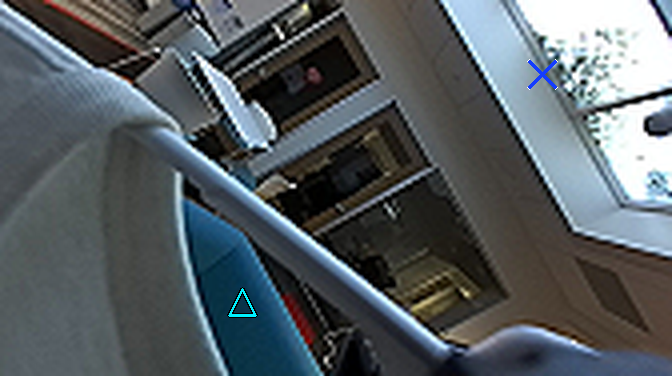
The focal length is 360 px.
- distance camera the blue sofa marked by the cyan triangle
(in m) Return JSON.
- {"estimate_m": 1.44}
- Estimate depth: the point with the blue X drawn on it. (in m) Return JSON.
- {"estimate_m": 3.42}
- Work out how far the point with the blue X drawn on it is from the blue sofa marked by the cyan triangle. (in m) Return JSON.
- {"estimate_m": 3.49}
